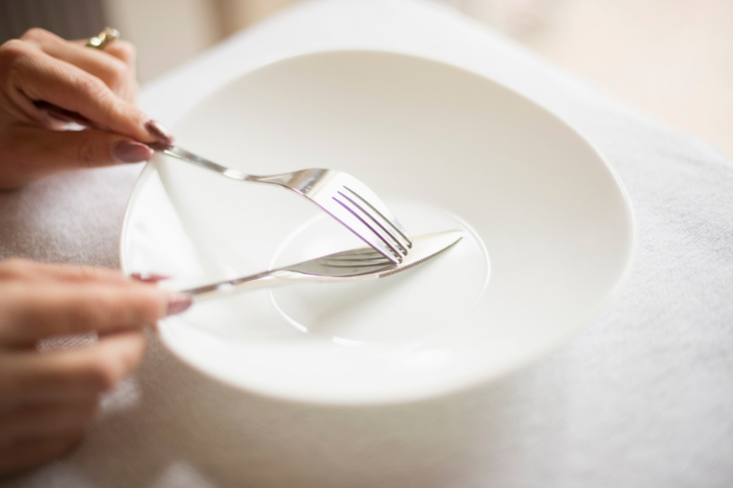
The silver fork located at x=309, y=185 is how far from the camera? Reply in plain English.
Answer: It's 438 mm away.
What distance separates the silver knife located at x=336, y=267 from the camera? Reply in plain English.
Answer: It's 423 mm away.
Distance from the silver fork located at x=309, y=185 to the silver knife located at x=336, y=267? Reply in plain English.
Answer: It's about 46 mm.
